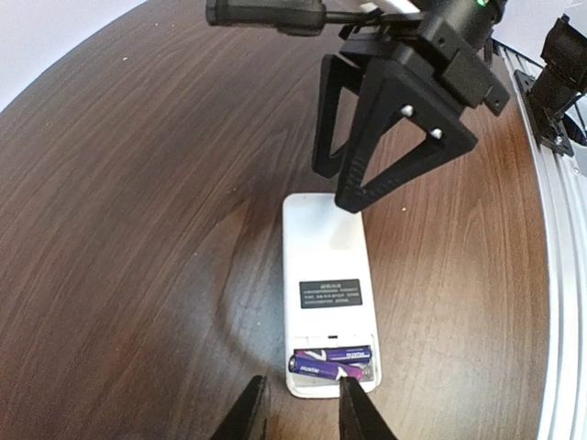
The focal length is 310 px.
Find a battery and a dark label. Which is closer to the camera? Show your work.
Battery: pixel (303, 366), depth ≈ 15.4 cm
Dark label: pixel (343, 292), depth ≈ 17.9 cm
Compare the depths: 15.4 < 17.9
Answer: battery
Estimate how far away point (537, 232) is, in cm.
23.8
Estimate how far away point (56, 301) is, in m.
0.17
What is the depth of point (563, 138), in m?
0.31
